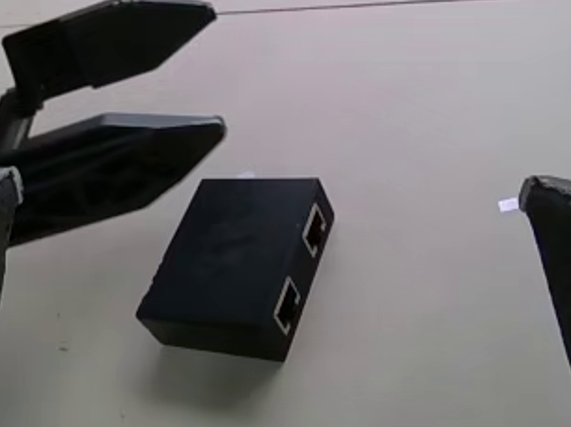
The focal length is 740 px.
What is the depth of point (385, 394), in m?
0.183
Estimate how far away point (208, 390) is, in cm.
21.0
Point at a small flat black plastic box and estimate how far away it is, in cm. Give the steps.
Pixel: (237, 263)
Opposite edges: (205, 351), (265, 180)
Size in pixels = sqrt((265 - 205)^2 + (351 - 180)^2) = 181 px
True size: about 5.7 cm
Depth = focal length * true size / size in pixels = 740 * 5.7 / 181 = 23.3 cm
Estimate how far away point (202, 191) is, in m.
0.248
